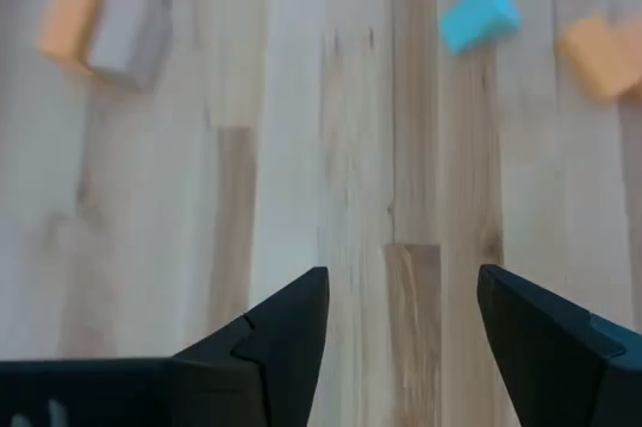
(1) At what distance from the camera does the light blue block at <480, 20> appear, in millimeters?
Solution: 272mm
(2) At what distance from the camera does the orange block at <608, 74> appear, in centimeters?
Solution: 27.0cm
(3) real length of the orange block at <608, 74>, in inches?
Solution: 2.3in
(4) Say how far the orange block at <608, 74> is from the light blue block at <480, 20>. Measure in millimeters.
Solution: 98mm
